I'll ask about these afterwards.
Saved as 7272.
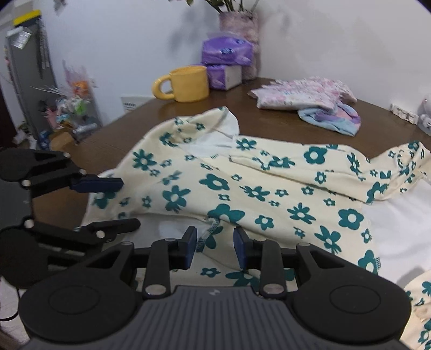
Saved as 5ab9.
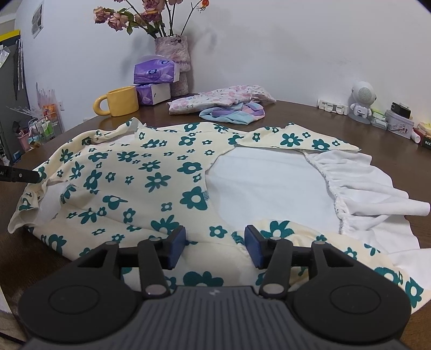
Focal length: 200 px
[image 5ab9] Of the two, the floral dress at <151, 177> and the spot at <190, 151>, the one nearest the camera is the floral dress at <151, 177>.
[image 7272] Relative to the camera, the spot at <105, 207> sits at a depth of 0.201 m.
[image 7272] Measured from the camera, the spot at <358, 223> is 0.167 m away.
